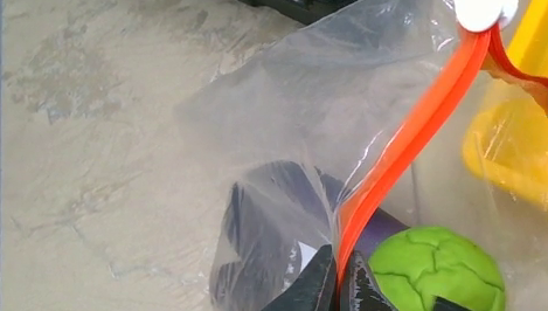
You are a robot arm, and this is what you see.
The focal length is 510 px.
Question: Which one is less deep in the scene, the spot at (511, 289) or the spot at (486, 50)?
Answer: spot at (486, 50)

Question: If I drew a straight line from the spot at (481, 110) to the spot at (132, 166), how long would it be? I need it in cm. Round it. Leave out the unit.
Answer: 29

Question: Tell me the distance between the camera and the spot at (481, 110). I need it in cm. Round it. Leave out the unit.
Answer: 29

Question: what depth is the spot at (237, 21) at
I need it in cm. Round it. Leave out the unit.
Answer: 45

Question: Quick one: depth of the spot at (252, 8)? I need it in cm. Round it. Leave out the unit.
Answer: 45

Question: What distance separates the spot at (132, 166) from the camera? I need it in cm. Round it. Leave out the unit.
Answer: 45

